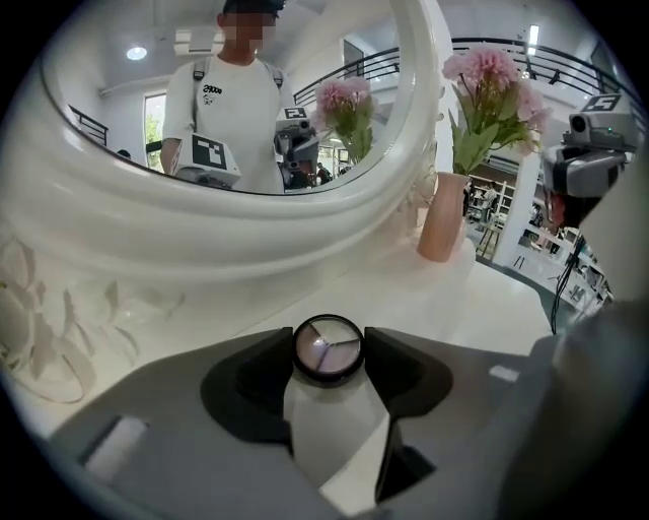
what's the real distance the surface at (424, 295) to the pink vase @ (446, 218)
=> I'd say 12.3 cm.
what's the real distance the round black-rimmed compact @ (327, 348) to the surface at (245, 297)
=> I'd say 6.3 cm.
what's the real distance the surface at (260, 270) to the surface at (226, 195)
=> I'd say 4.5 cm.
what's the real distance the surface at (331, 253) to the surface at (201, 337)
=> I'd say 11.4 cm.
